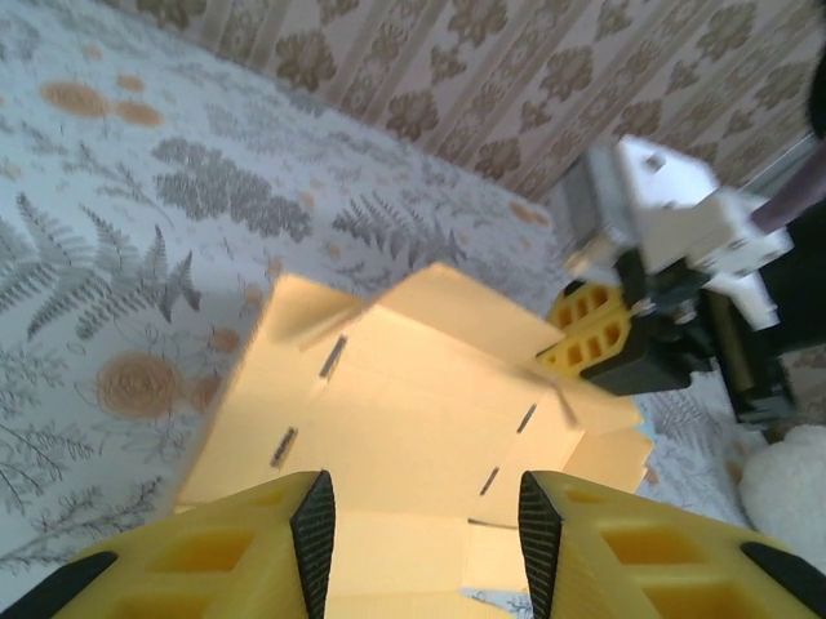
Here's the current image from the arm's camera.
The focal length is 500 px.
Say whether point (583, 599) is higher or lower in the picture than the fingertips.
Lower
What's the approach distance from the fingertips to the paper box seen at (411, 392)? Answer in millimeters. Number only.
129
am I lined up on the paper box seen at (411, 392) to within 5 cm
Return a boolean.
False
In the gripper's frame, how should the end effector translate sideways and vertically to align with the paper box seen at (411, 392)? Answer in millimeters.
5 left, 68 down
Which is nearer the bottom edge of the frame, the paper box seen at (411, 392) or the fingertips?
The fingertips
